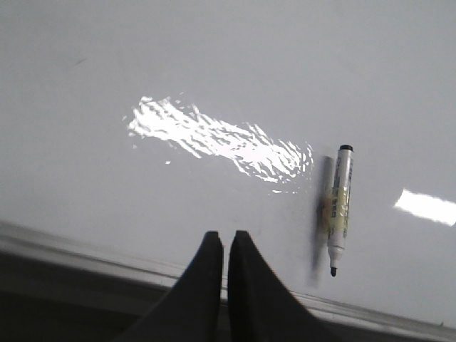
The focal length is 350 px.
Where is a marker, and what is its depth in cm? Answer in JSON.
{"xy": [344, 165], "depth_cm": 35.1}
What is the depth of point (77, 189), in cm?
26.4
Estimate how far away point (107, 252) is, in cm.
26.1
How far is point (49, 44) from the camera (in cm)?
28.2
